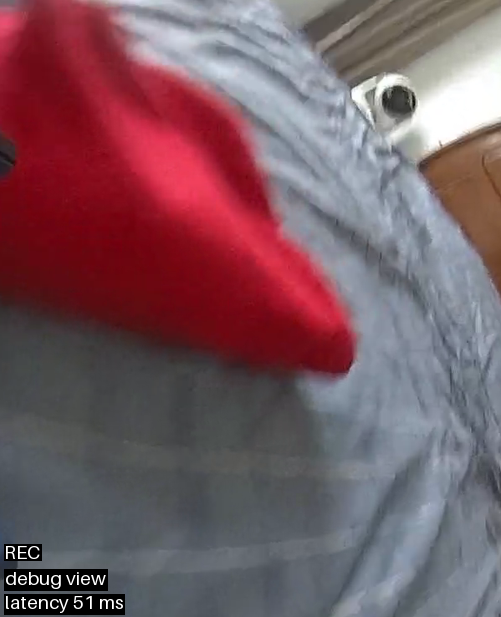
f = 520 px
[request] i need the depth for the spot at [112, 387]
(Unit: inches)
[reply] 8.1 inches
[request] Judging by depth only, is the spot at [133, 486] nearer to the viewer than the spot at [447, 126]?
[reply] yes
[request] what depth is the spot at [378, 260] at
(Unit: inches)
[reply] 27.5 inches
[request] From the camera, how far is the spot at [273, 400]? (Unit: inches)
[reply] 12.1 inches
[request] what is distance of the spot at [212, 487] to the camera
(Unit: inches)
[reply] 9.1 inches
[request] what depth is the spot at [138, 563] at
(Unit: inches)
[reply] 7.1 inches
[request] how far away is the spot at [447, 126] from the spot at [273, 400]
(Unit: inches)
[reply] 81.4 inches
